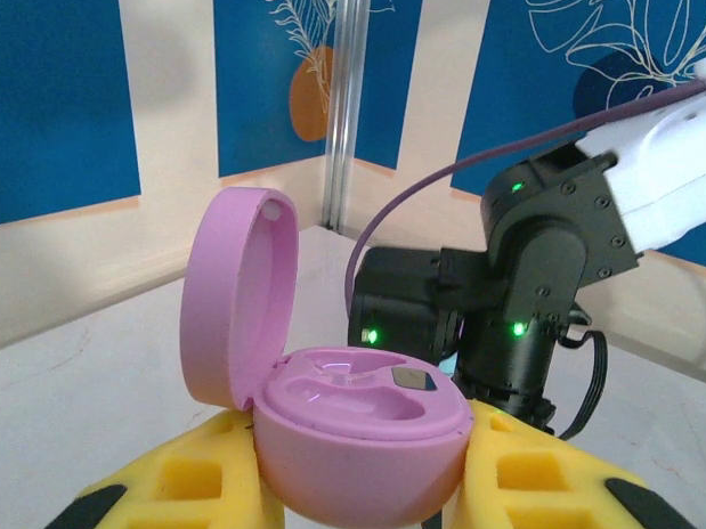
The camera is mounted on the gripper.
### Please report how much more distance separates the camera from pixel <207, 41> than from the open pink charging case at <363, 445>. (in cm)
about 52.8 centimeters

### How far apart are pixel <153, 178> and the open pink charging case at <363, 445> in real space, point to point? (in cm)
about 61.6 centimeters

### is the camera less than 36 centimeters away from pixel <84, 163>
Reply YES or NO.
NO

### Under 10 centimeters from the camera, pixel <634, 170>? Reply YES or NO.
NO

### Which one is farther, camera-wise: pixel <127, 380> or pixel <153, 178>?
pixel <153, 178>

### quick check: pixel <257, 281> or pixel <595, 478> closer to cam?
pixel <595, 478>

